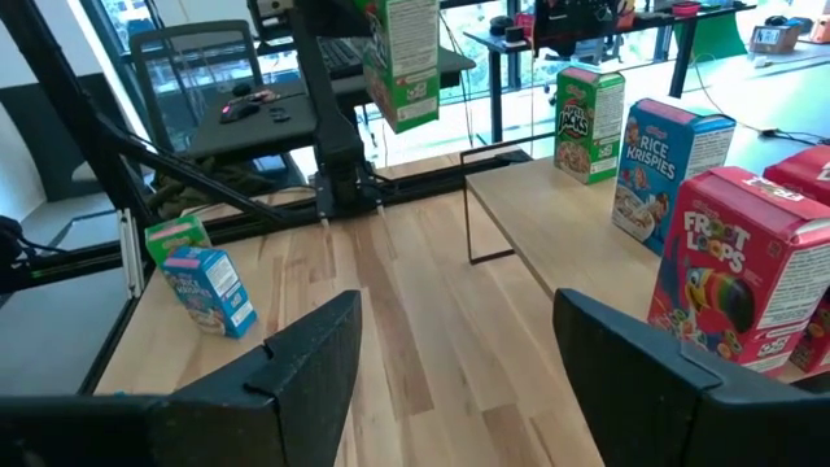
In the wrist camera view, aligning the jaws with the green cereal box at (589, 91) takes a move of 167 mm right and 41 mm up.
For alignment with the red cereal box at (745, 266), the direction of travel is right.
Along the camera's viewing axis, the green cereal box at (589, 91) is 451 mm out.
The gripper's remaining advance to be level with the red cereal box at (745, 266) is 111 mm.
